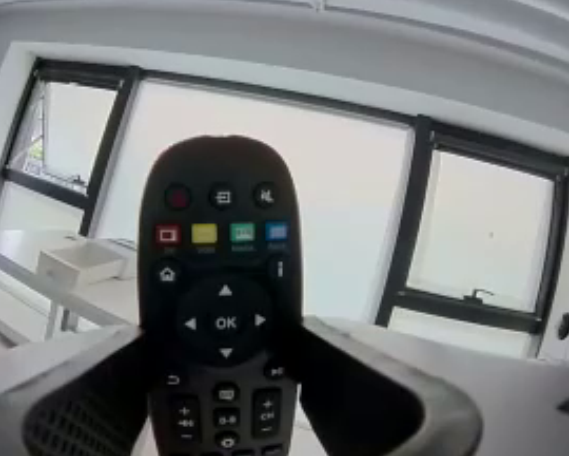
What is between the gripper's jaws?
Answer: A remote control.
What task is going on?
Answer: The gripper is holding up a remote control, perhaps to move it somewhere.
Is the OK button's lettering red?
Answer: No, it's white.
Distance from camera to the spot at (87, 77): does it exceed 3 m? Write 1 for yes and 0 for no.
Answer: 0
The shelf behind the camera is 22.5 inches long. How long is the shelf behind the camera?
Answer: 22.5 inches
